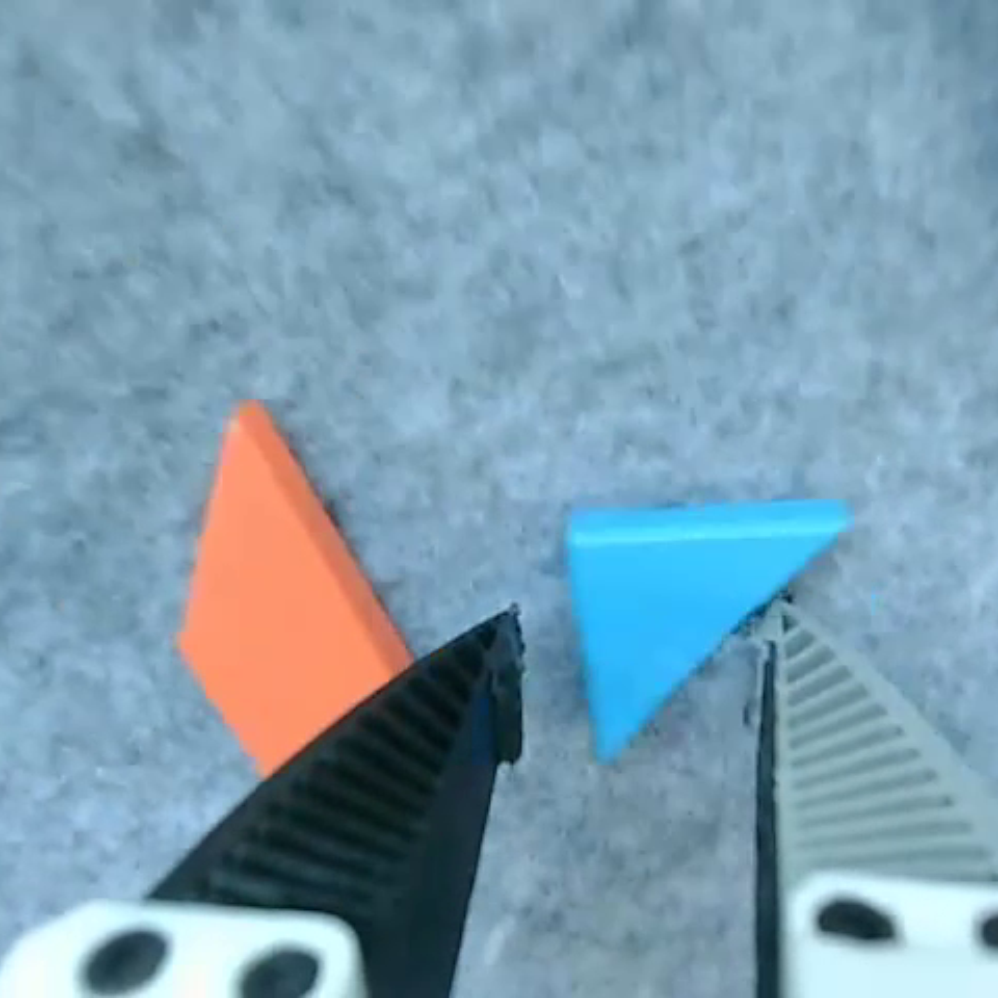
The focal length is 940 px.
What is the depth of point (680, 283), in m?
0.110
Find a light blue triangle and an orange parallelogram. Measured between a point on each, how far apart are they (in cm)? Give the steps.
Light blue triangle: pixel (687, 585), depth: about 11.5 cm
Orange parallelogram: pixel (283, 603), depth: about 12.0 cm
Offset in the image plane: about 5.1 cm
Depth offset = 12.0 - 11.5 = 0.5 cm
Distance = sqrt(offset in the image plane^2 + depth offset^2) = sqrt(5.1^2 + 0.5^2) = 5.1 cm
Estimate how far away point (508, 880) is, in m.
0.143
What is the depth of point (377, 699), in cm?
10.4
